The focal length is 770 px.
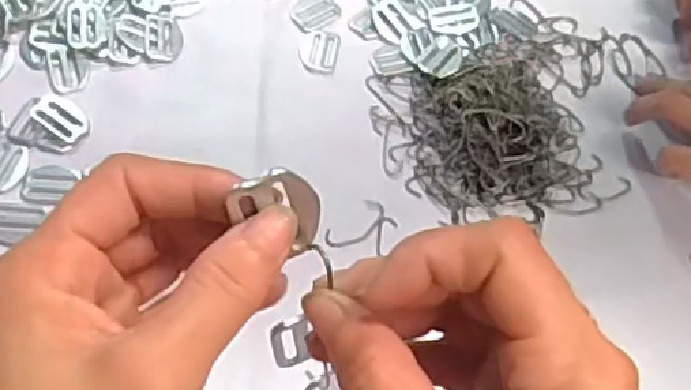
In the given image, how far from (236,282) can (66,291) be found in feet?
0.136

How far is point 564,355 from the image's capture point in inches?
7.18

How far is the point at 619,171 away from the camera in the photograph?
0.469 meters

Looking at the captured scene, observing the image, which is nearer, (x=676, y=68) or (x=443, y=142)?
(x=443, y=142)

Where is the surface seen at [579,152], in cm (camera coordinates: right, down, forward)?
(14.0, -2.6, 47.0)

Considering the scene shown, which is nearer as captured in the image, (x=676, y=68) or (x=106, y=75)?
(x=106, y=75)

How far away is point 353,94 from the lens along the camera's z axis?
0.481 meters

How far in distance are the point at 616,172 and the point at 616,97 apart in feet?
0.186

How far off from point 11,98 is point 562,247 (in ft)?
1.091

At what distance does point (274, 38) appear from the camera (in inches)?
19.58

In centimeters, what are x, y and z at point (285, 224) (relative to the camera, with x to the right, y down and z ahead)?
(-1.6, 0.8, 20.1)

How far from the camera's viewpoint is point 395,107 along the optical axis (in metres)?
0.477

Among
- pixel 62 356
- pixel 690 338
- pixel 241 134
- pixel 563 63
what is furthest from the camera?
pixel 563 63

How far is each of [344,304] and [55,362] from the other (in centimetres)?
7.7

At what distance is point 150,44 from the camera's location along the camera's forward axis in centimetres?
48.0

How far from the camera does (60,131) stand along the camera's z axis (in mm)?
438

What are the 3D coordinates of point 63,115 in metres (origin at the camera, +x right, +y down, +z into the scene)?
(-0.166, -0.047, 0.444)

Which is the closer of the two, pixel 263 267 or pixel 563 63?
pixel 263 267

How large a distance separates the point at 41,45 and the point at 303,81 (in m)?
0.164

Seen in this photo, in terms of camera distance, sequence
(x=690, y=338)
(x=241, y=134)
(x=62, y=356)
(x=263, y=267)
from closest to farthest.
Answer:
(x=62, y=356) < (x=263, y=267) < (x=690, y=338) < (x=241, y=134)

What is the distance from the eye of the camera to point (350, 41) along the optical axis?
0.500 m

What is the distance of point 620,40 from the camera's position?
0.524 m

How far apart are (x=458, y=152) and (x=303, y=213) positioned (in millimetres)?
255
